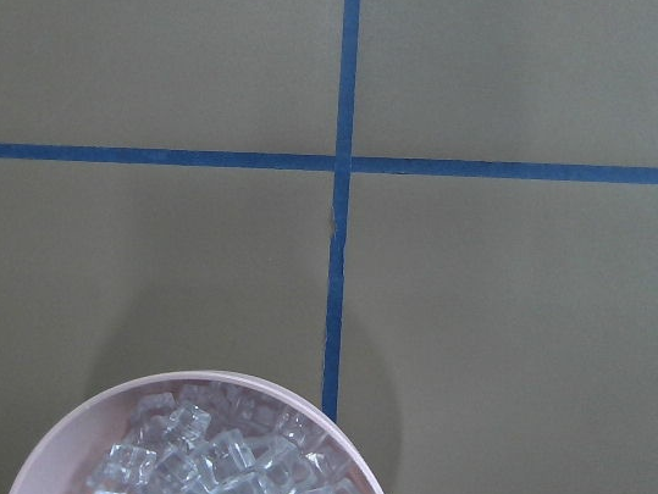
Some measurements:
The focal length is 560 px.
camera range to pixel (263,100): 14.4 inches
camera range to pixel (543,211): 14.0 inches
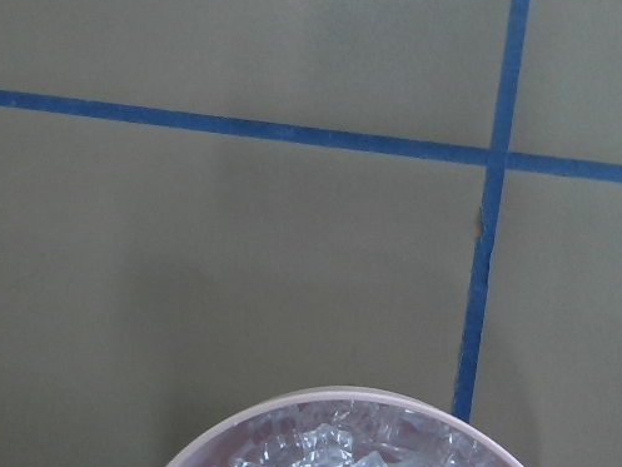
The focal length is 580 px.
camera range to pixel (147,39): 13.5 inches
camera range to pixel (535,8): 13.0 inches
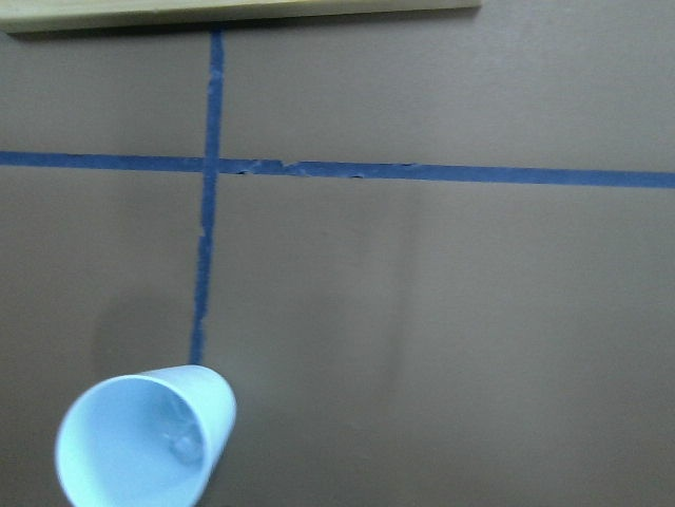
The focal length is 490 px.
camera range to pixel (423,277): 12.3 inches
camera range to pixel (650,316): 11.9 inches
